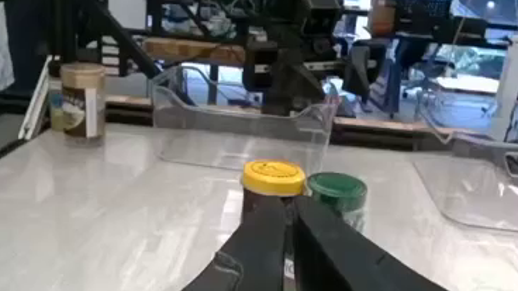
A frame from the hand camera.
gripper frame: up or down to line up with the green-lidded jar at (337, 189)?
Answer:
Move down.
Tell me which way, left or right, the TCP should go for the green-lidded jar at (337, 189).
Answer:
My answer: right.
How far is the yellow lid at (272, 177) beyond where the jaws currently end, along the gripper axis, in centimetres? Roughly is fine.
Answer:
Roughly 21 centimetres.
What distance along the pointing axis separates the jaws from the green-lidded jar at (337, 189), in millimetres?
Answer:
It's 199 millimetres.
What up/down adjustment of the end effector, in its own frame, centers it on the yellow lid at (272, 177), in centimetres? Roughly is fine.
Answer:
Move the gripper 8 centimetres down.
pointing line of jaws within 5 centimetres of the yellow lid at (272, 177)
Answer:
No
